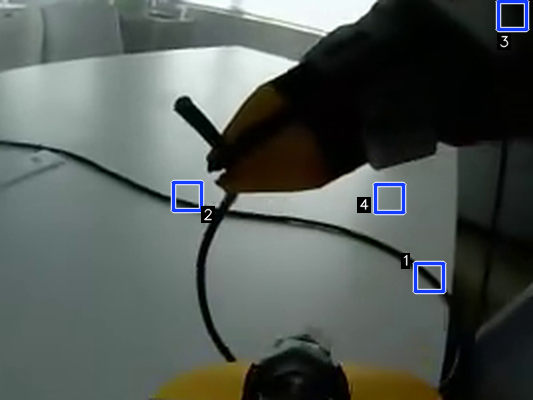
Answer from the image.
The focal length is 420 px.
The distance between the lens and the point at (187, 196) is 22.8 inches.
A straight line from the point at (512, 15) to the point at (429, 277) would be 16.5 inches long.
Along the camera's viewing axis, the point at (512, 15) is 5.1 inches out.
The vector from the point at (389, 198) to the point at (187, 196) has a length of 13.6 inches.
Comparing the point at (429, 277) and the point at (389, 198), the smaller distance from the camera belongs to the point at (429, 277).
